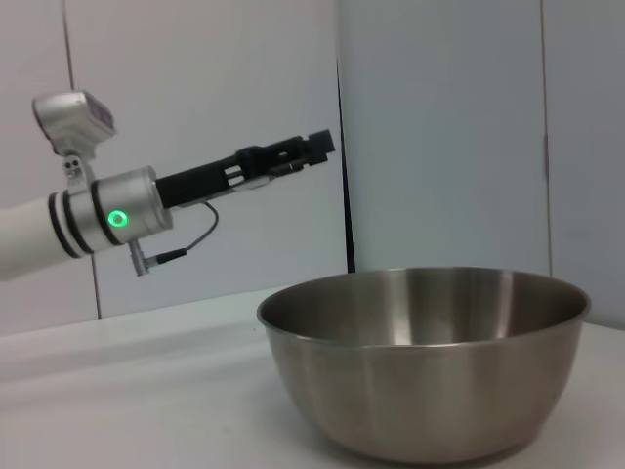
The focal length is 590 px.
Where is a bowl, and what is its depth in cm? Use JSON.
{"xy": [413, 365], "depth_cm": 34.0}
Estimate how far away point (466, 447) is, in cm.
36.4
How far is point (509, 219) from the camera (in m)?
0.735
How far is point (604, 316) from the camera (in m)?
0.644
